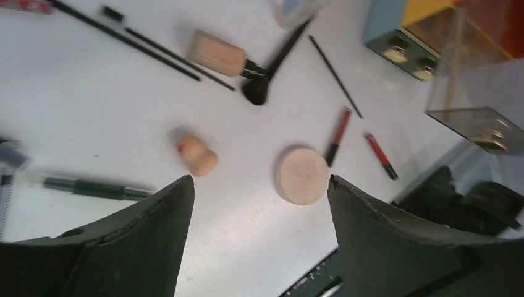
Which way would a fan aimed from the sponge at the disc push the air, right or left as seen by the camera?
right
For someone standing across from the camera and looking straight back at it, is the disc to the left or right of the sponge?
left
